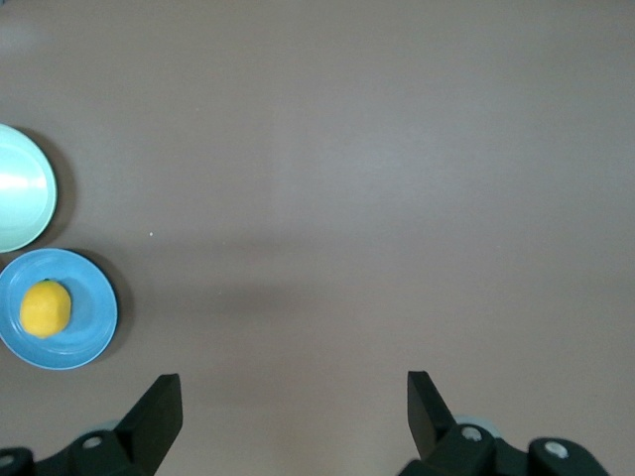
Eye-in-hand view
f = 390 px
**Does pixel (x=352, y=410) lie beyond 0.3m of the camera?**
yes

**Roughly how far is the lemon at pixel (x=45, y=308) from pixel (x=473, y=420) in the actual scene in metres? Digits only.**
0.717

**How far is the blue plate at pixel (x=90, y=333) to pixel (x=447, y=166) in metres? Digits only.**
0.644

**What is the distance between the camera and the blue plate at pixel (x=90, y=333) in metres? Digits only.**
0.631

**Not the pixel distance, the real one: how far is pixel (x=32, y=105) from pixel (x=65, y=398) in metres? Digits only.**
0.489

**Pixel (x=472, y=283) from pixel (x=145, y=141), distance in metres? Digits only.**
0.574

